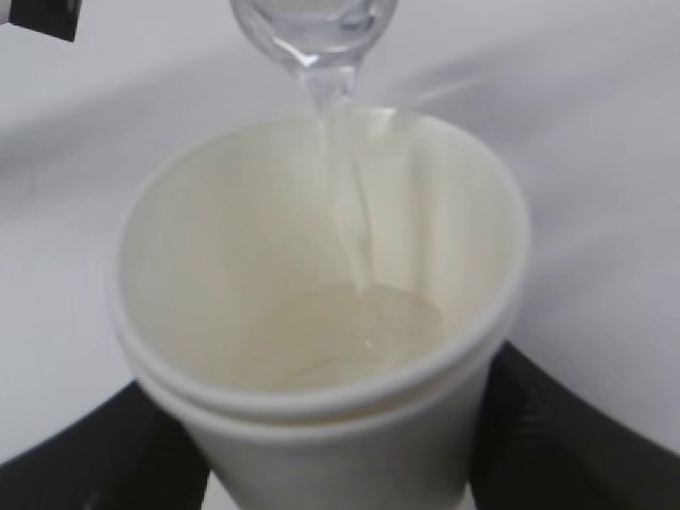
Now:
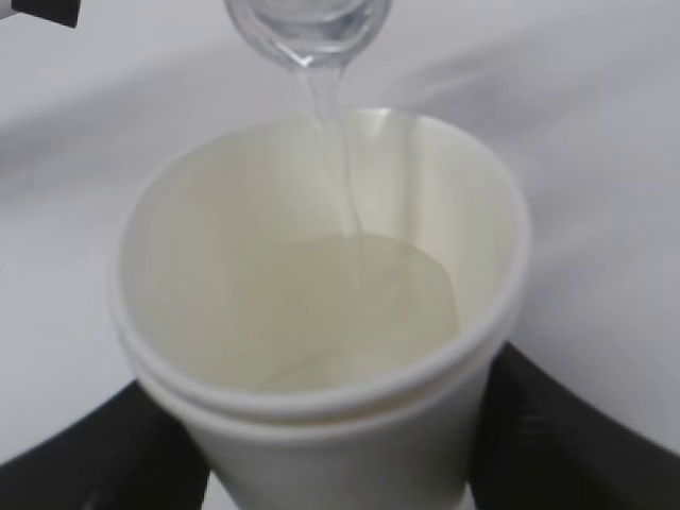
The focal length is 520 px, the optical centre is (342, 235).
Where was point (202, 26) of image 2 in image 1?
[202, 30]
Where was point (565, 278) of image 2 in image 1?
[566, 280]
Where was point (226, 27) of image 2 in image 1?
[226, 31]
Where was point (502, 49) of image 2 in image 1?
[501, 51]
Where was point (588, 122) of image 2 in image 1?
[588, 123]
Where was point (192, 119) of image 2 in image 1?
[192, 123]
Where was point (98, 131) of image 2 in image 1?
[98, 135]
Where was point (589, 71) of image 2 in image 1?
[588, 72]
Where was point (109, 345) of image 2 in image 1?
[110, 350]
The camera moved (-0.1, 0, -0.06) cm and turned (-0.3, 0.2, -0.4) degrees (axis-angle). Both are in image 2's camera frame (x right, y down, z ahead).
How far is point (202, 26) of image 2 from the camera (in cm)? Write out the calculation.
Same point in image 1: (202, 30)
Lens distortion: small
Corrected for the turn = (202, 30) rotated by (0.3, -0.2, 0.4) degrees = (201, 26)
Parallax in x = 201 - 202 = -1 px, too small to triangulate
Estimated depth ~ 45.8 cm
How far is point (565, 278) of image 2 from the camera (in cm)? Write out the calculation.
Same point in image 1: (566, 280)
Lens distortion: small
Corrected for the turn = (566, 280) rotated by (0.3, -0.2, 0.4) degrees = (563, 279)
Parallax in x = 563 - 565 = -2 px, too small to triangulate
Estimated depth ~ 21.0 cm
